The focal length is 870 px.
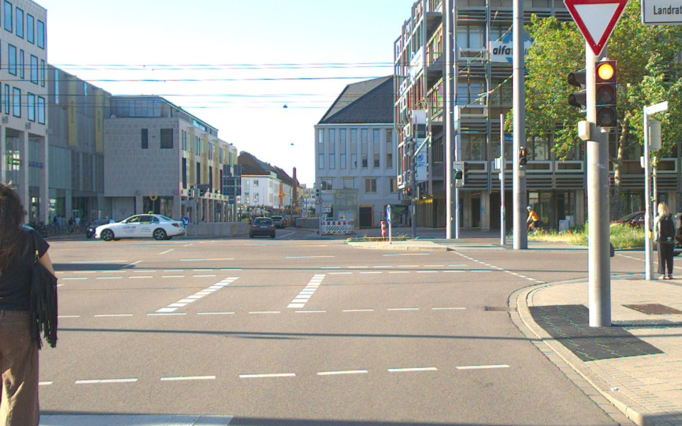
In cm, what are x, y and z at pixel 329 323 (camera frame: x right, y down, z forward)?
(-15, 140, 1168)

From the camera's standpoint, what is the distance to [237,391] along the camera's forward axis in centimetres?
750

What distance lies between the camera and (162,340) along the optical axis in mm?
10260

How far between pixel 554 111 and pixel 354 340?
5043 centimetres

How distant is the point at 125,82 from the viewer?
36.9 meters

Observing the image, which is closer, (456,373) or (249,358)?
(456,373)

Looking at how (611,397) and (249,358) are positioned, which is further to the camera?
(249,358)

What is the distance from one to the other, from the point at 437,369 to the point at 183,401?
2.56 meters

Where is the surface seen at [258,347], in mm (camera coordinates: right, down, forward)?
(-898, 1413, 9752)

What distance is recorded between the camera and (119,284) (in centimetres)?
1803

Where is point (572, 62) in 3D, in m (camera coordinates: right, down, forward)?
(15.07, -9.34, 55.89)

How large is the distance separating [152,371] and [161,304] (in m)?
5.72

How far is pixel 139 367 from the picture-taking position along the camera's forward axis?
8552mm

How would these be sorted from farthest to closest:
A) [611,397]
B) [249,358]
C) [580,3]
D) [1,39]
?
[1,39]
[580,3]
[249,358]
[611,397]

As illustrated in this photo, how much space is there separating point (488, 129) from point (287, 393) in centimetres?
5927

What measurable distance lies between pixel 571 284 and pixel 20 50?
2952 inches

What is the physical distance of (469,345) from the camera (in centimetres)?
975

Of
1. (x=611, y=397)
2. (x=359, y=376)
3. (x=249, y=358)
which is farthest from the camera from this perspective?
(x=249, y=358)

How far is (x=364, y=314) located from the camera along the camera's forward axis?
1257 cm

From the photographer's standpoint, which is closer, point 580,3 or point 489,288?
point 580,3

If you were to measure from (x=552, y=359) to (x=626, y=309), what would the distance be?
4567 mm

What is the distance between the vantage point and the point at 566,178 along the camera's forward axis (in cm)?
6647

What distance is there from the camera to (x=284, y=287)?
17.1 metres
